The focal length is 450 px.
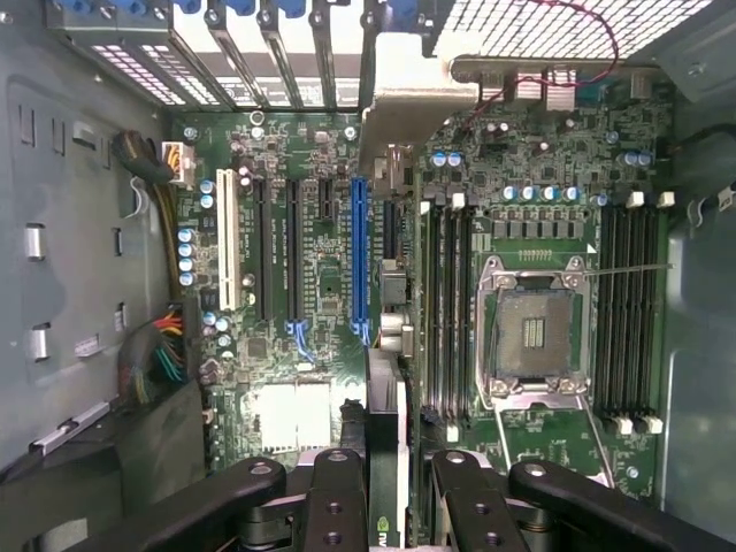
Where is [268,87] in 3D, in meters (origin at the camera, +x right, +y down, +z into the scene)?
(-0.054, -0.105, 0.245)

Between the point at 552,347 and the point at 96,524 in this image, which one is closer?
the point at 96,524

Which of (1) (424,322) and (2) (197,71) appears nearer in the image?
(2) (197,71)

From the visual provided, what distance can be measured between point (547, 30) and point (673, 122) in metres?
0.138

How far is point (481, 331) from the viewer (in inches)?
11.68

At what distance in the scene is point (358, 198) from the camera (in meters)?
0.284

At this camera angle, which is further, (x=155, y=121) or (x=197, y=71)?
(x=155, y=121)

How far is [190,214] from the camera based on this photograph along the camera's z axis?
28.2 centimetres

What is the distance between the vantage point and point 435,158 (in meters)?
0.281

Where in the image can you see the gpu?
(386, 403)

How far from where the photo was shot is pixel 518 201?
0.291 metres

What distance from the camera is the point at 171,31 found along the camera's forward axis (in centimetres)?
17.6

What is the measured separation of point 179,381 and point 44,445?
9.8 centimetres

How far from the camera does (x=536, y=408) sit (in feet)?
0.990

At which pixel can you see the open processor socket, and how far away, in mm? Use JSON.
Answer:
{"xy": [534, 335], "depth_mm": 298}

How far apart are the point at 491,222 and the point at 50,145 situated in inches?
9.29

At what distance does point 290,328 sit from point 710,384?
0.254m

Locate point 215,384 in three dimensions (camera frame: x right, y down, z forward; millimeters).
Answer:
(-98, 67, 293)

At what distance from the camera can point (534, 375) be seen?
0.299 meters

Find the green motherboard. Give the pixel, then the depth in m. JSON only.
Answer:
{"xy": [312, 289], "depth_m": 0.291}
